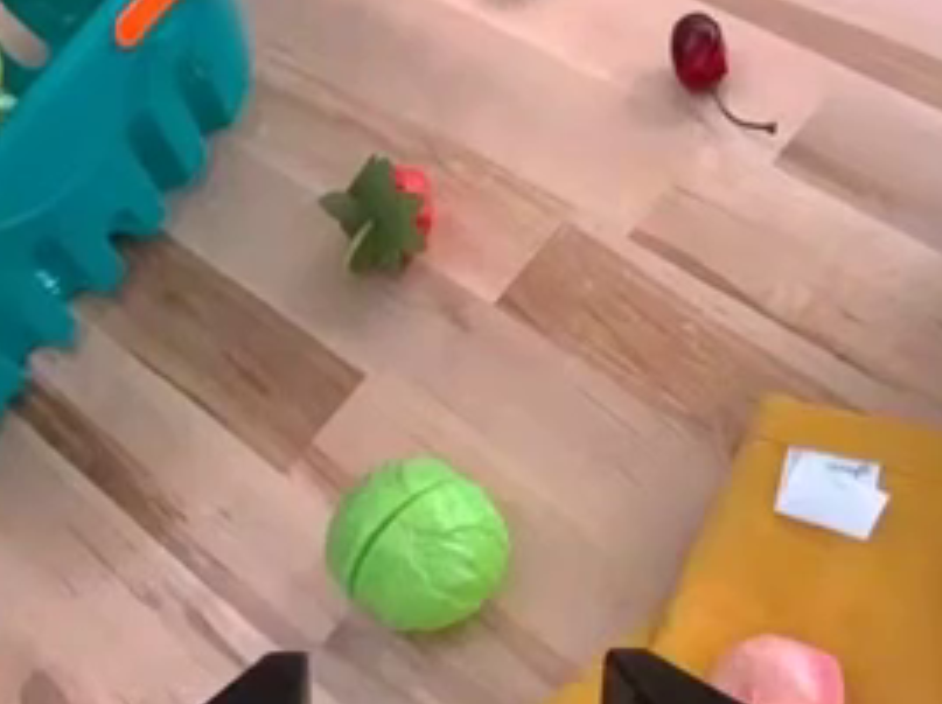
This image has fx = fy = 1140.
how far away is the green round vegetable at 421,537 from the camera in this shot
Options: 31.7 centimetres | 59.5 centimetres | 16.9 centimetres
31.7 centimetres
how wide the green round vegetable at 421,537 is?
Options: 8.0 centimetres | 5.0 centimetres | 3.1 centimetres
5.0 centimetres
